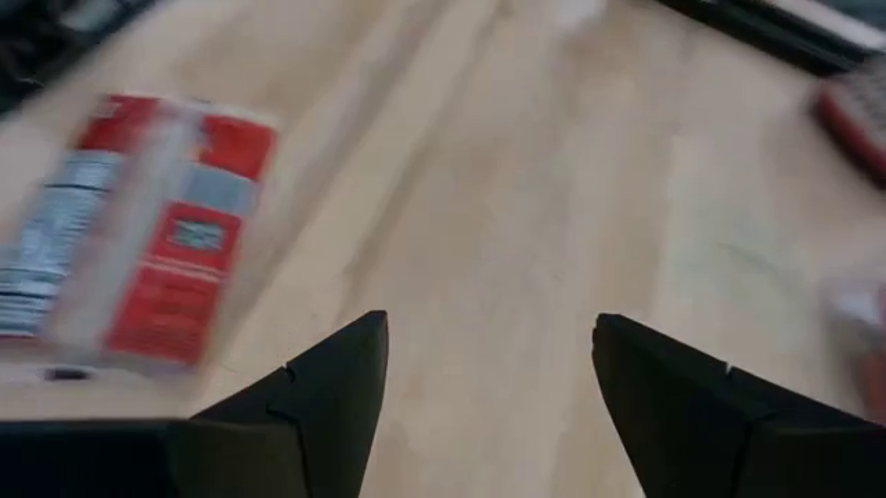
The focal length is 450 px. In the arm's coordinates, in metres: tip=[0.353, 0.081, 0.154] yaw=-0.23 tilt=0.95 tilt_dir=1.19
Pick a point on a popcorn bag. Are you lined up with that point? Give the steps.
Popcorn bag: at (118, 264)
Spot straight below the gripper: (406, 441)
Error right in the image ≈ -0.163 m
Error up in the image ≈ 0.082 m
Image right, in the arm's axes = (cos(yaw), sin(yaw)) = (cos(-0.23), sin(-0.23)) = (0.974, -0.228)
Image up, in the arm's axes = (-sin(yaw), cos(yaw)) = (0.228, 0.974)
Move = error right * image right + error up * image up = -0.163 * (0.974, -0.228) + 0.082 * (0.228, 0.974) = (-0.140, 0.117) m
Goal = tip + move = (0.353, 0.081) + (-0.140, 0.117) = (0.213, 0.198) m
Distance to move = sqrt((-0.140)^2 + 0.117^2) = 0.182 m
Lined up (within 0.02 m)? 0.182 >= 0.02, so no
